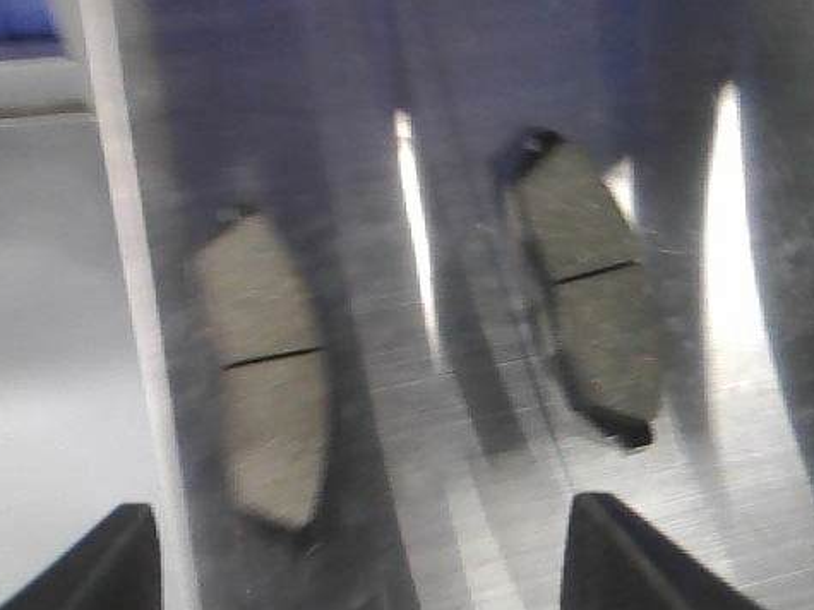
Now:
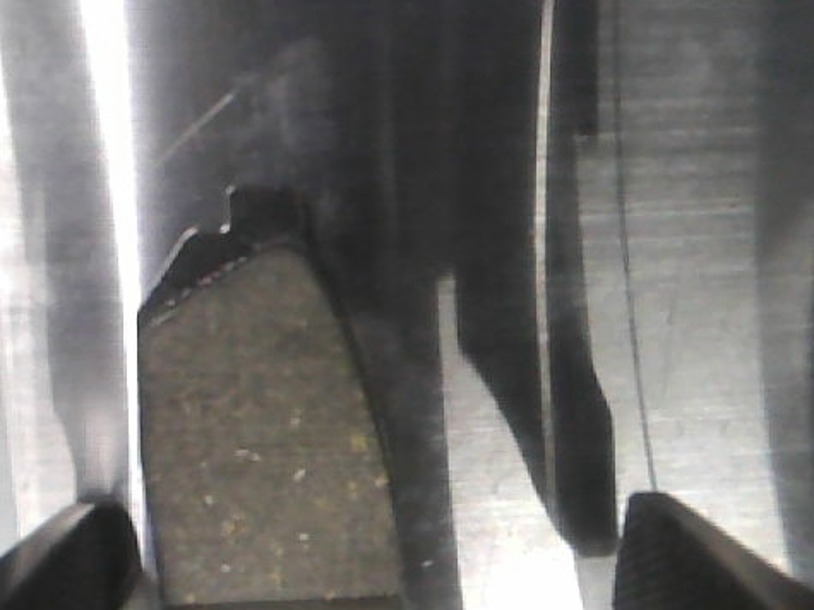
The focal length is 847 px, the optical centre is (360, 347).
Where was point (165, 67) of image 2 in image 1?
[189, 179]
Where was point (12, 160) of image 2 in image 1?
[130, 223]
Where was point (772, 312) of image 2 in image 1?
[458, 235]
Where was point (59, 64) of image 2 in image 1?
[146, 184]
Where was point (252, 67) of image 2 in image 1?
[223, 174]
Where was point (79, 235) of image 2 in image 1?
[160, 248]
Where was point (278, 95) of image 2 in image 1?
[235, 182]
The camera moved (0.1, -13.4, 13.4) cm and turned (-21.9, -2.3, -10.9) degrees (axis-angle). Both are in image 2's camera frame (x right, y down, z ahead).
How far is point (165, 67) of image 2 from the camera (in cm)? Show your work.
In image 1: (189, 179)
Lens distortion: small
With the camera's turn undone = (189, 179) rotated by (21.9, 2.3, 10.9) degrees = (272, -235)
Disparity in y = -235 − 67 = -302 px
Pixels from centre = -235 − 347 = -582 px
Depth = (focal length × move down − pixels from centre × move ahead) ÷ disparity = (847 × (-13.4) − (-582) × 13.4) ÷ (-302) = (-11349.8 − (-7798.8)) ÷ (-302) = -3551 ÷ (-302) = 11.8 cm
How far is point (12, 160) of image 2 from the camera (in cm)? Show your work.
In image 1: (130, 223)
Lens distortion: small
With the camera's turn undone = (130, 223) rotated by (21.9, 2.3, 10.9) degrees = (199, -189)
Disparity in y = -189 − 160 = -349 px
Pixels from centre = -189 − 347 = -536 px
Depth = (focal length × move down − pixels from centre × move ahead) ÷ disparity = (847 × (-13.4) − (-536) × 13.4) ÷ (-349) = (-11349.8 − (-7182.4)) ÷ (-349) = -4167.4 ÷ (-349) = 11.9 cm
